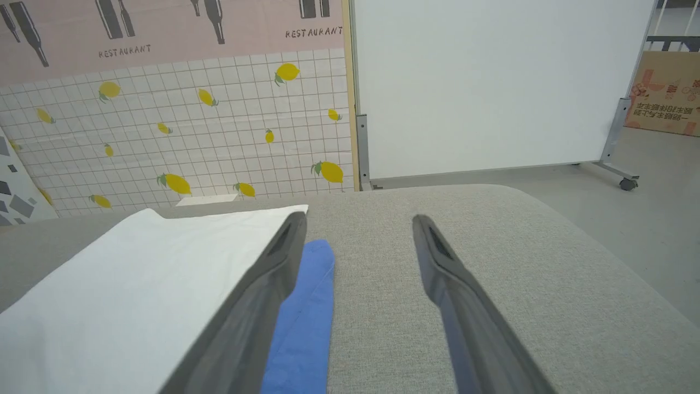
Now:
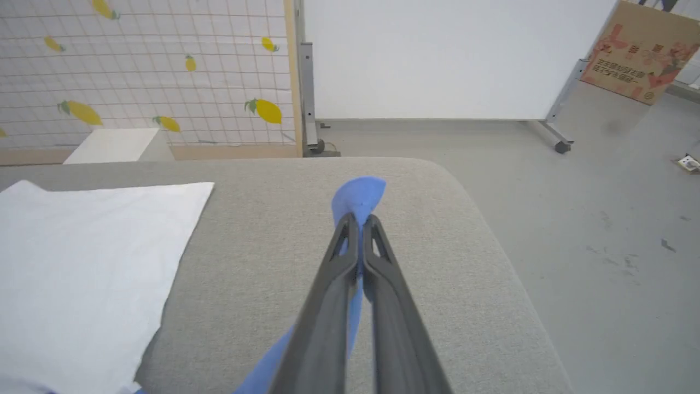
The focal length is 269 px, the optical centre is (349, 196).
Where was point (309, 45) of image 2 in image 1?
[364, 116]
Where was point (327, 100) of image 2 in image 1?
[379, 163]
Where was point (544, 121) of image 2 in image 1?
[600, 162]
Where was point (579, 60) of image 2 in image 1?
[621, 99]
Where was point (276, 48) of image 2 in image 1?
[340, 117]
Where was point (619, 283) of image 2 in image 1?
out of view
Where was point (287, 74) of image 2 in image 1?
[348, 138]
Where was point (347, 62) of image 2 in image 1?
[397, 126]
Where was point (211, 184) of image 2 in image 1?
[306, 206]
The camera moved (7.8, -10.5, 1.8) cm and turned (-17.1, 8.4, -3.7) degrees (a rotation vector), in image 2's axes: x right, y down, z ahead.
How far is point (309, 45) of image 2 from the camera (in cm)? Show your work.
Match in image 1: (364, 116)
Lens distortion: small
With the camera's turn undone = (364, 116) rotated by (17.1, -8.4, 3.7) degrees = (332, 17)
Shift in y = 17 − 45 = -28 px
Pixels from centre = 17 − 196 = -179 px
Depth = (focal length × move down − pixels from centre × move ahead) / shift = (269 × (-10.5) − (-179) × 1.8) / (-28) = (-2824.5 − (-322.2)) / (-28) = -2502.3 / (-28) = 89.4 cm
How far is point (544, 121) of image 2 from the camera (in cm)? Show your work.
Match in image 1: (600, 162)
Lens distortion: too large to triangulate
Depth ≈ 127.1 cm
